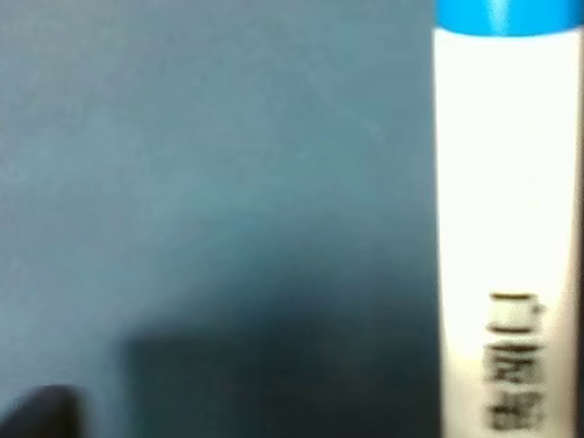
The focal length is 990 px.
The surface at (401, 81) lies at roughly 12 centimeters from the camera.
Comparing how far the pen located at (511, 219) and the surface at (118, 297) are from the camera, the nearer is the pen located at (511, 219).
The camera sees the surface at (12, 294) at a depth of 13 centimeters.
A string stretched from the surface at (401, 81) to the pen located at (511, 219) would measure 2 centimeters.
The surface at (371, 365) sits 13 centimeters from the camera.
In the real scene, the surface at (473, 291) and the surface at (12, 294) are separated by 6 centimeters, point to point.
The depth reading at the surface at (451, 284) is 12 centimeters.
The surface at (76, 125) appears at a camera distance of 12 centimeters.
